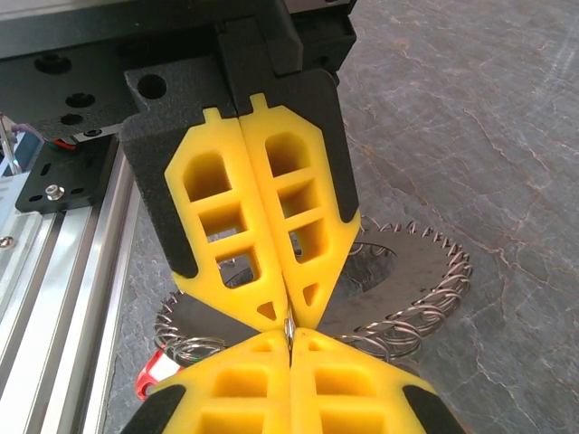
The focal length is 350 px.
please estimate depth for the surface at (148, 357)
204 millimeters.

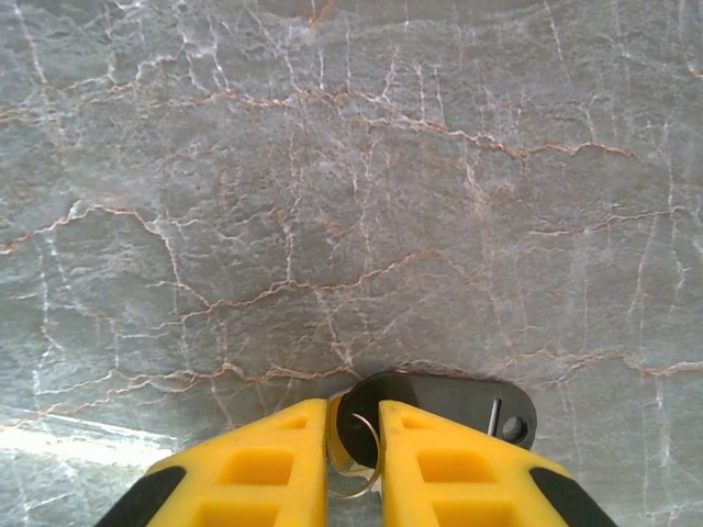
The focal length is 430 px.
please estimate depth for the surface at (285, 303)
93 millimeters.

